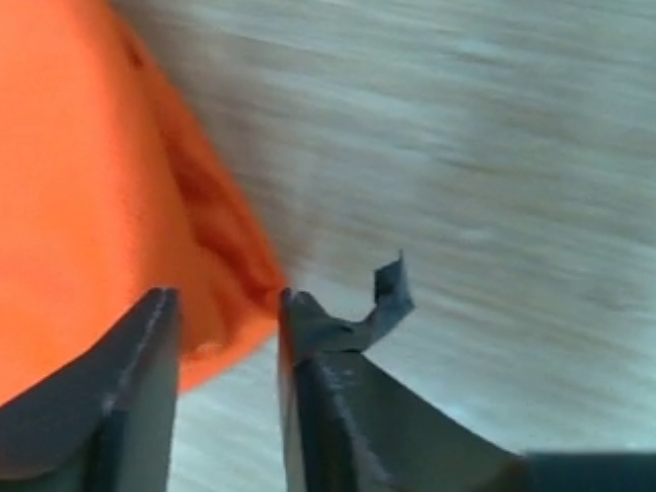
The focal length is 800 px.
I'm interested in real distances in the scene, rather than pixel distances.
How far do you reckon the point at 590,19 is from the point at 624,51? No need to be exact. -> About 1 centimetre.
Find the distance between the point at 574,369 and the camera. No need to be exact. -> About 18 centimetres.
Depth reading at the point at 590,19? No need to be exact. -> About 17 centimetres.
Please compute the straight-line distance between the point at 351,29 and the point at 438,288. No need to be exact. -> About 6 centimetres.
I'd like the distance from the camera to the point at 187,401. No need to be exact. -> About 21 centimetres.
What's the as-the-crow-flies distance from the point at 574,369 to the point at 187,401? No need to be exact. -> About 10 centimetres.
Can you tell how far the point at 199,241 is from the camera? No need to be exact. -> About 19 centimetres.
